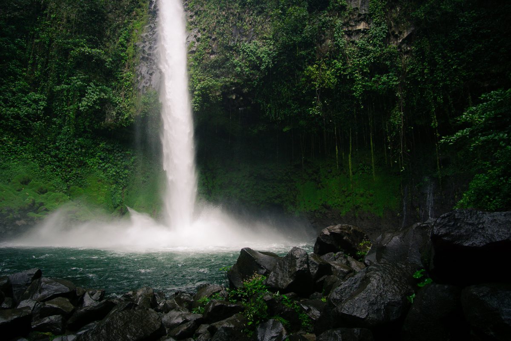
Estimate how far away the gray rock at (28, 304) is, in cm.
455.5
